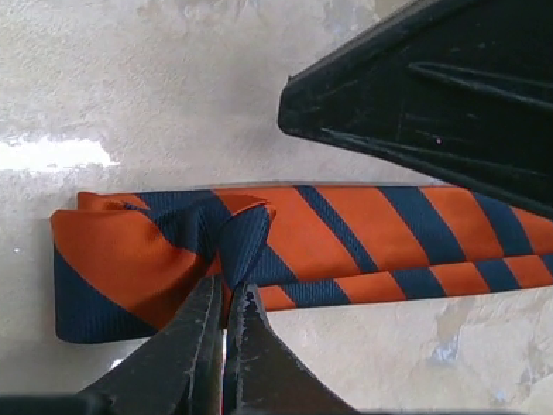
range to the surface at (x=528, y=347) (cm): 29
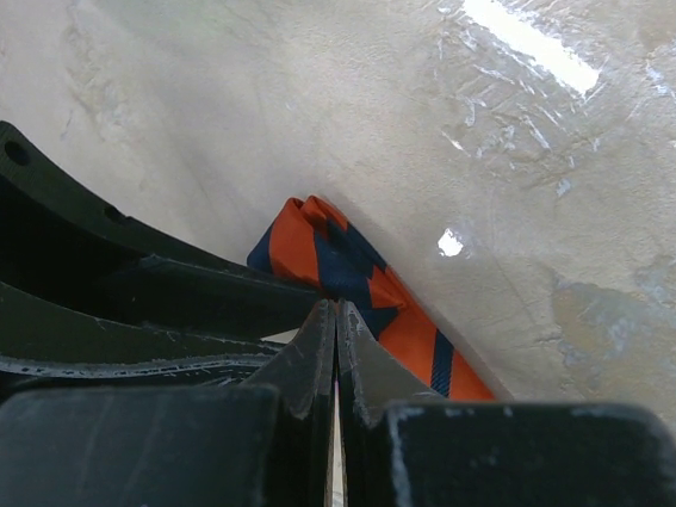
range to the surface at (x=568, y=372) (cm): 16
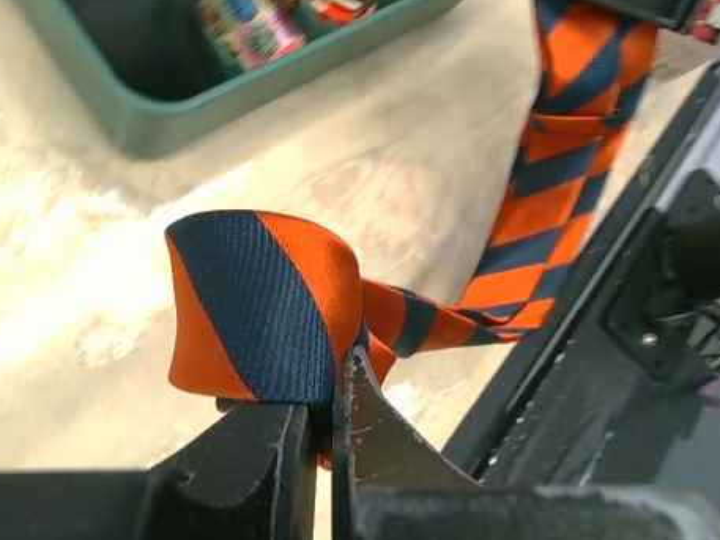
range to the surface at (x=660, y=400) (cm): 46
